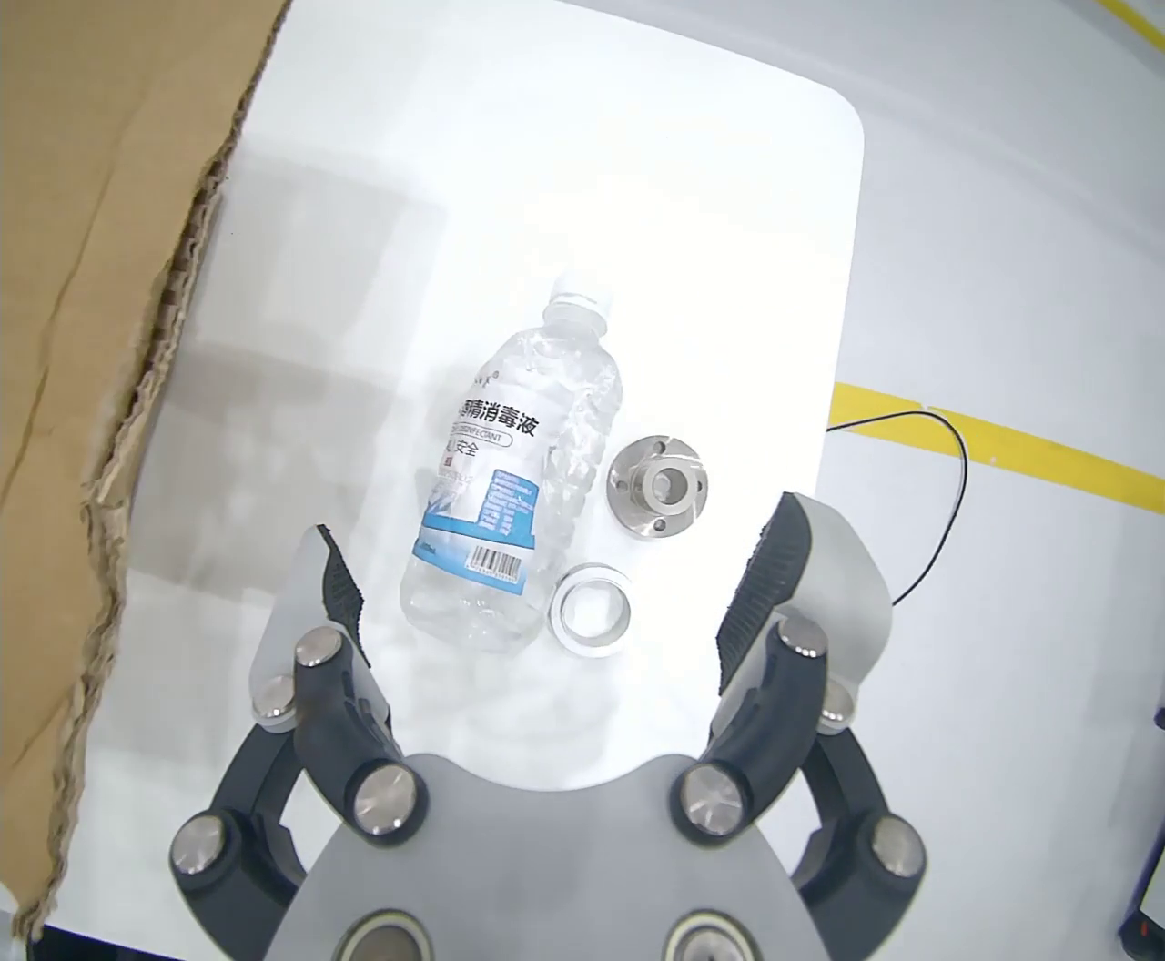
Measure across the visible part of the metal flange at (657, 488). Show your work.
Real span: about 5.8 cm
Edges: (653, 436), (661, 538)
Span in pixels = sqrt((661 - 653)^2 + (538 - 436)^2) = 102 px
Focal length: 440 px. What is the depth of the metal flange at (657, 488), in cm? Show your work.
Distance from the camera = focal length * real span / span in pixels = 440 * 5.8 / 102 = 25.0 cm
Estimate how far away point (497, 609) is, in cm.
18.5
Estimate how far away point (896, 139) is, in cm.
95.2
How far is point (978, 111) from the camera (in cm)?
100.1
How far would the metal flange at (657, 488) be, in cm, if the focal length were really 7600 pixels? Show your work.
Distance from the camera = focal length * real span / span in pixels = 7600 * 5.8 / 102 = 432.2 cm
